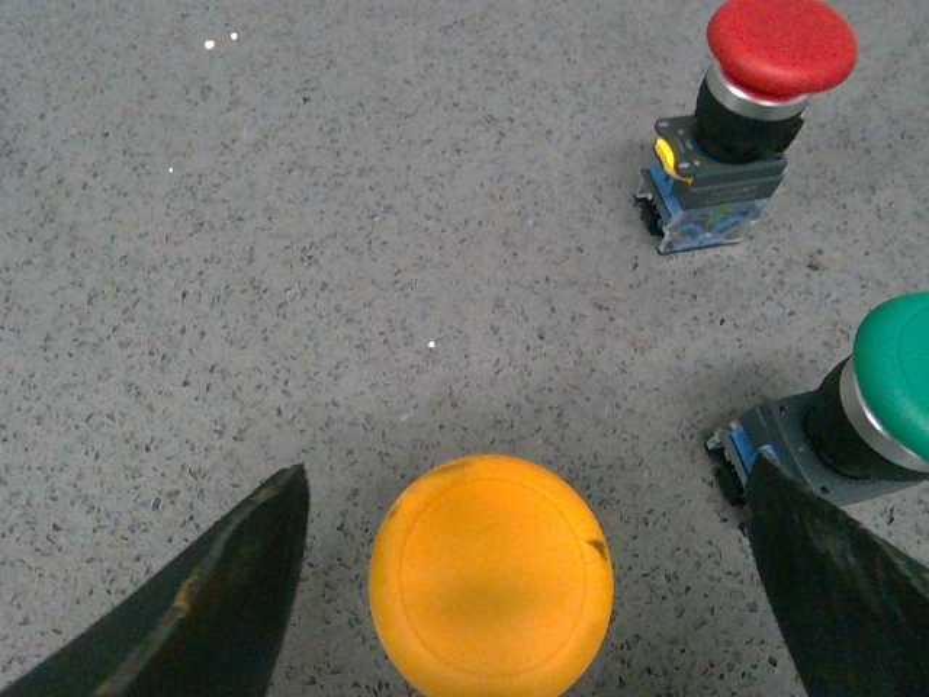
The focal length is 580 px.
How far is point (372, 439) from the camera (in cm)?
17.3
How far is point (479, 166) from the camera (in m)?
0.23
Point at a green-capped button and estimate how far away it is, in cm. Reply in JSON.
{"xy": [891, 340], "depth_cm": 10.9}
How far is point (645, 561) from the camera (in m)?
0.16
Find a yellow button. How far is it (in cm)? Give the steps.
Position in the image: (491, 580)
Opposite edges: (370, 575), (611, 575)
Apparent span = 611 - 370 = 241 px
Real span ≈ 3.7 cm
Depth = focal length × real span / apparent span = 580 × 3.7 / 241 = 8.9 cm
